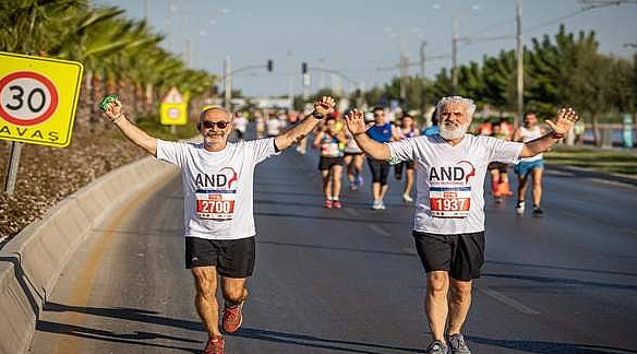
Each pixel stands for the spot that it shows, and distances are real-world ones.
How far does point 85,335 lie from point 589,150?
4478 centimetres

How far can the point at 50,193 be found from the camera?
1809cm

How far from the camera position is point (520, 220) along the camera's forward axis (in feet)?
60.8

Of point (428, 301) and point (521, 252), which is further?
point (521, 252)

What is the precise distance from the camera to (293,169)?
114 feet

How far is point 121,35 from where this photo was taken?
32472 mm

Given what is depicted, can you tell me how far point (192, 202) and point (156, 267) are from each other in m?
4.70

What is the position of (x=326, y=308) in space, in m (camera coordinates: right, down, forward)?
(0.07, 1.05, 9.85)

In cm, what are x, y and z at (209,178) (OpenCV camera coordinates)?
(-69, 1, 782)

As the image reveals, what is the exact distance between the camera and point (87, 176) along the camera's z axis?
23641mm

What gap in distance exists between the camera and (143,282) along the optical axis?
1126cm

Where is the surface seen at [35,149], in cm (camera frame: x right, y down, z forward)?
(-607, -60, 2642)

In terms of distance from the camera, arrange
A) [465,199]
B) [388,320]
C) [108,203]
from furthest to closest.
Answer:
[108,203] > [388,320] > [465,199]

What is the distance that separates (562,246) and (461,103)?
743 centimetres

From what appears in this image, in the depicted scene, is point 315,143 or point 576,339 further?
point 315,143

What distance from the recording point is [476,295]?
418 inches

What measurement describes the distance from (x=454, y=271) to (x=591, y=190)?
20028mm

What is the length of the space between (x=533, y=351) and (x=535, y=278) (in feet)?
12.5

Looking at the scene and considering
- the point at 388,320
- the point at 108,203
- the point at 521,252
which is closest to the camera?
the point at 388,320

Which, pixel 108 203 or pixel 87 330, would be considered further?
pixel 108 203

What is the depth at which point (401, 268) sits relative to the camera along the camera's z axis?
12.6 meters

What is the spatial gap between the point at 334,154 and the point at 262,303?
1056 centimetres

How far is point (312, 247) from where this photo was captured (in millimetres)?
14562
